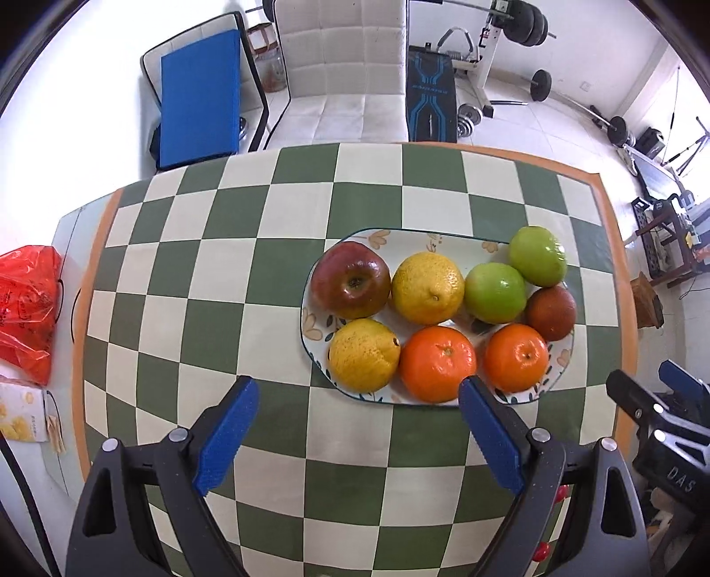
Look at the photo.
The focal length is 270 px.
> What's the minimum gripper opening that fits around the red apple @ [351, 281]? Use centimetres. Answer in JSON.
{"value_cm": 6.1}
> Checking: how far is the green apple @ [494, 297] from the patterned plate @ [393, 245]? Use centimetres. Answer in JSON.
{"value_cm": 10.6}
> What's the camera depth reading for the patterned plate @ [393, 245]? Use centimetres. Answer in JSON.
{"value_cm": 25.5}
